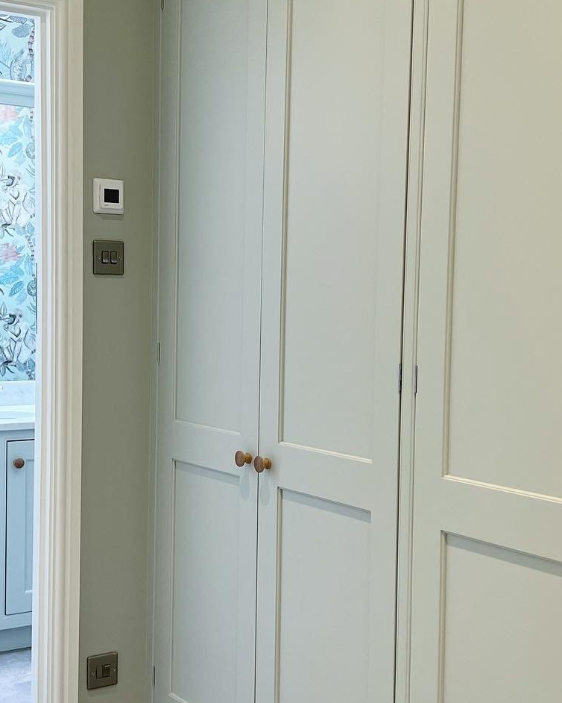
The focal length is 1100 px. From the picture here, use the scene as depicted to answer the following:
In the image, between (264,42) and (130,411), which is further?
(130,411)

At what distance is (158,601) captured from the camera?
9.96 feet

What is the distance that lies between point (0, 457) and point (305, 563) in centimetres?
196

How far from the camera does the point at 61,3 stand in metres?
2.80

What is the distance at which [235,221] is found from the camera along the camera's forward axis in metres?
2.67

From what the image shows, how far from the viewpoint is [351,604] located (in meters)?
2.33

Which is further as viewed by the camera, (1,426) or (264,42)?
(1,426)

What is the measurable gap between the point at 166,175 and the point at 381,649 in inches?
54.1

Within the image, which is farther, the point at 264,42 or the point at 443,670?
the point at 264,42

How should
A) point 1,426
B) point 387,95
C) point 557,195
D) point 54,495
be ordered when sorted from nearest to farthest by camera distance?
point 557,195 < point 387,95 < point 54,495 < point 1,426

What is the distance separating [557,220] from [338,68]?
0.69m

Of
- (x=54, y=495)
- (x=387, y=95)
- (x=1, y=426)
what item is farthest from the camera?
(x=1, y=426)

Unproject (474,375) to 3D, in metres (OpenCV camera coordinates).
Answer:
(0.35, 0.04, 2.01)

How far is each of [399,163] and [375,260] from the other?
0.20m

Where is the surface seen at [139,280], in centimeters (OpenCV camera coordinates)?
(-39, -20, 300)

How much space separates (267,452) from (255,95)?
832 millimetres

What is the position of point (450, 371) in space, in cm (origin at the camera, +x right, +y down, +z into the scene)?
(31, 4, 206)

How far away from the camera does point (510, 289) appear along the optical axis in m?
1.93

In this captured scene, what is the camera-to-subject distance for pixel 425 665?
2.13 meters

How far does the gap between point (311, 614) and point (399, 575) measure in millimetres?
334

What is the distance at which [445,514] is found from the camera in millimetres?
2079

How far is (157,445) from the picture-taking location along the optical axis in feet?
9.89

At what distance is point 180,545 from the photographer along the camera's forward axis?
293cm
